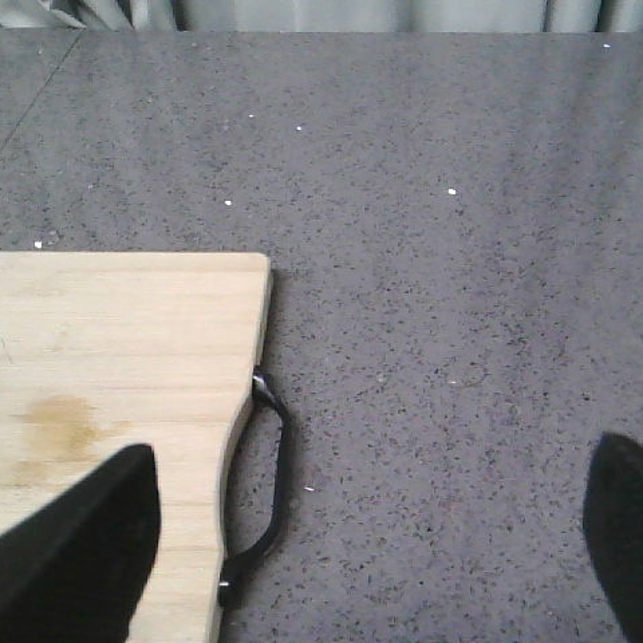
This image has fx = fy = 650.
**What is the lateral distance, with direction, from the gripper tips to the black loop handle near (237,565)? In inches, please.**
left by 2.2

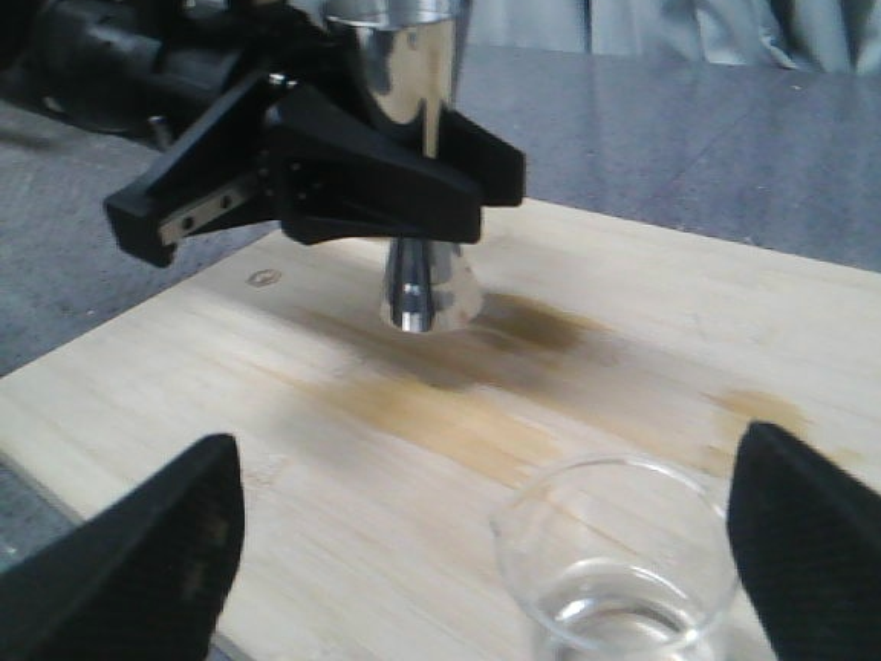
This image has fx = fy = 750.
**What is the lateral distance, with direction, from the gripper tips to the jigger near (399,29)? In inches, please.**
left by 1.0

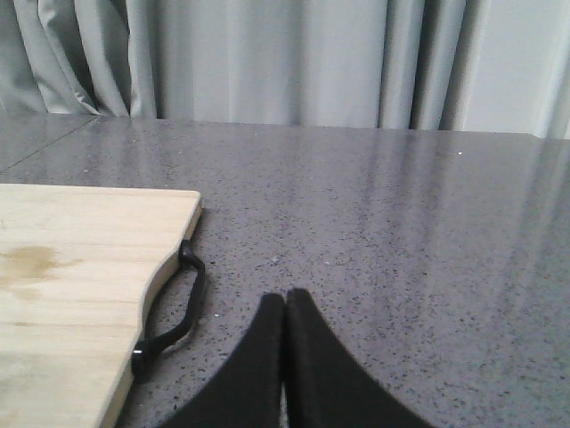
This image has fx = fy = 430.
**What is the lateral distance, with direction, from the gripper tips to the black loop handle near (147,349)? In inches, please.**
left by 2.6

